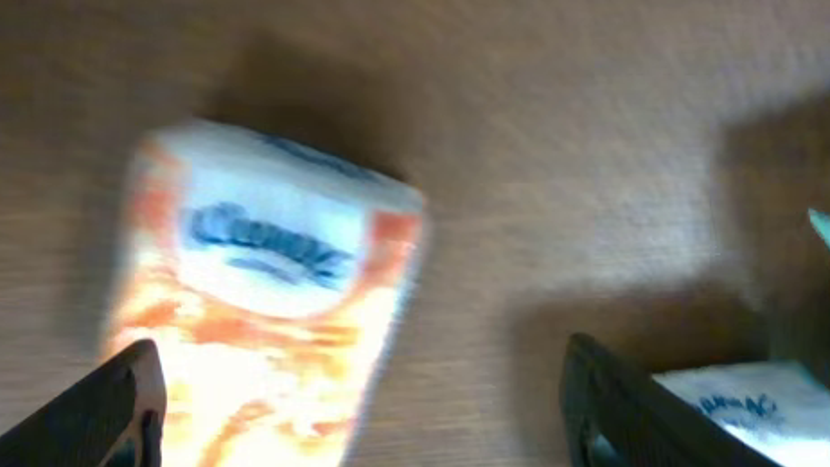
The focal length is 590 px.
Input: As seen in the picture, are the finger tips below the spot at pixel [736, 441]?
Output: No.
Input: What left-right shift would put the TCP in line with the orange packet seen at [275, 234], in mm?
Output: Left by 16 mm.
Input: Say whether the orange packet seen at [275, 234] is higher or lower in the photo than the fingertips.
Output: Higher.
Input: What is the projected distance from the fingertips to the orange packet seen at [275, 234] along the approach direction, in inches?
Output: About 0.8 in.
